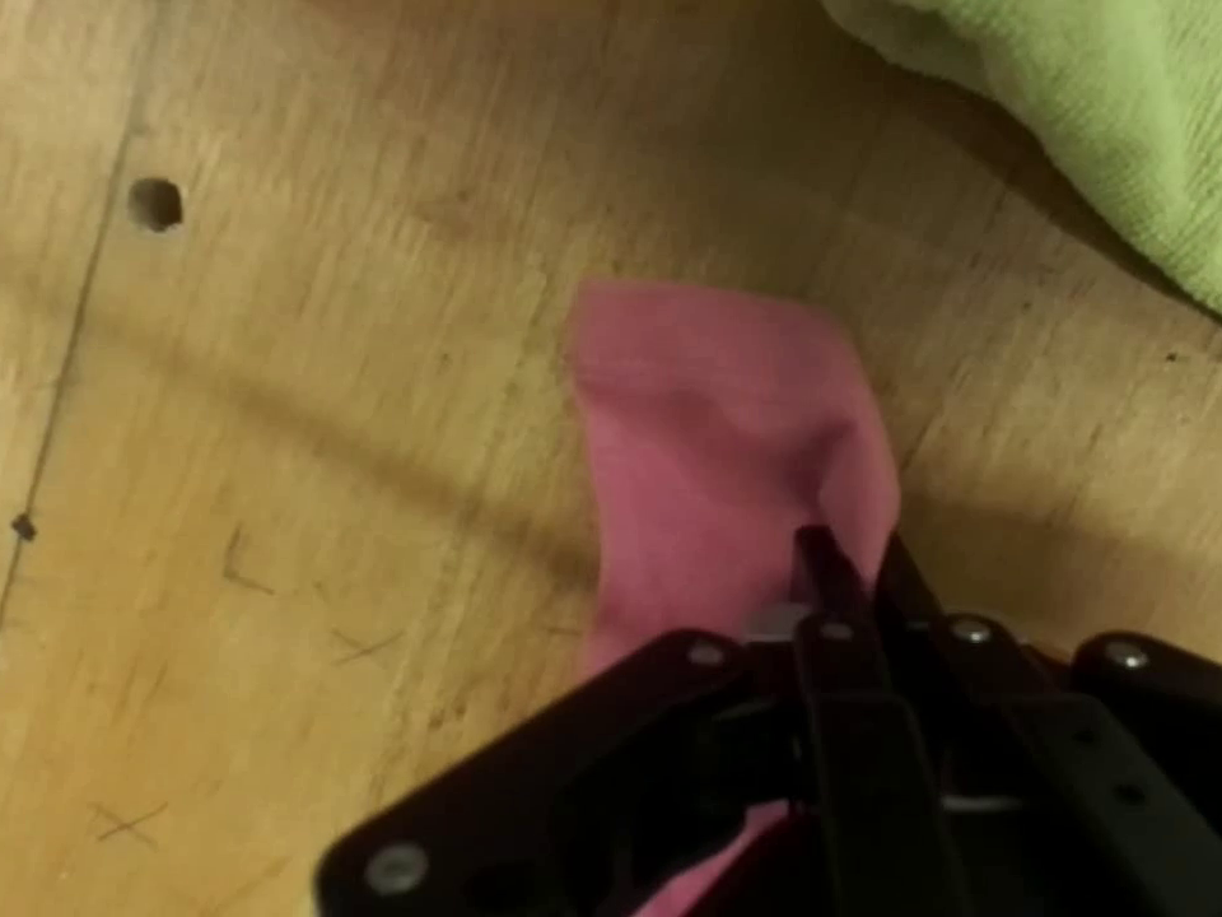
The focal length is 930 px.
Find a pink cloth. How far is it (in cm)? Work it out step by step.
Position in the image: (708, 447)
Opposite edges: (592, 477), (891, 463)
Span in pixels = sqrt((891 - 592)^2 + (477 - 463)^2) = 299 px
Actual span: about 5.4 cm
Depth = focal length * actual span / span in pixels = 930 * 5.4 / 299 = 16.8 cm
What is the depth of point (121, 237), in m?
0.17
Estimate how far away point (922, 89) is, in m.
0.16
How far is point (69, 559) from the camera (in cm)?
18.3
